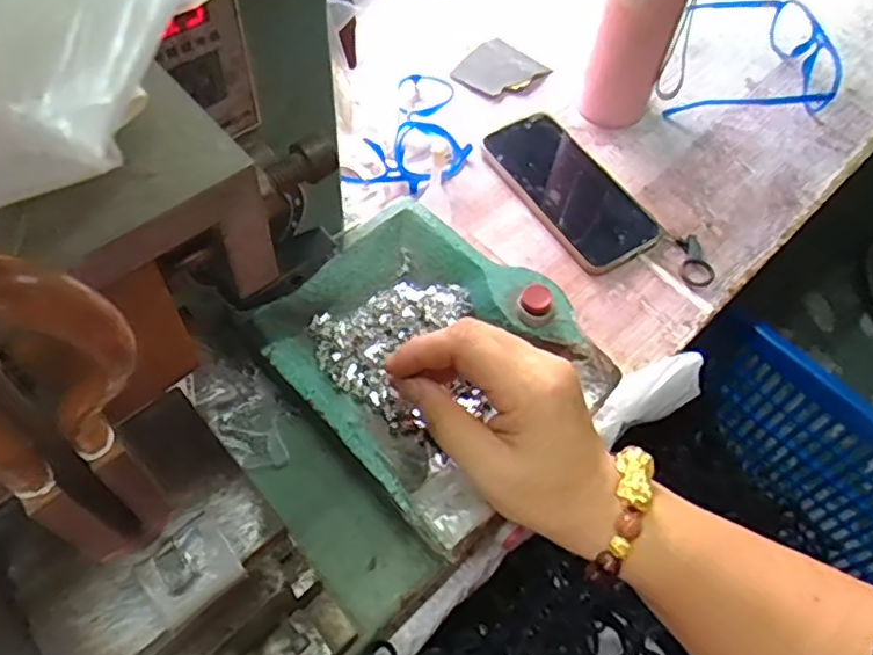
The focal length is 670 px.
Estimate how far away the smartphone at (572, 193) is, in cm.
55.8
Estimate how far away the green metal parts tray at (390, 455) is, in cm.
40.5
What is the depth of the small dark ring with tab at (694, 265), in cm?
53.1
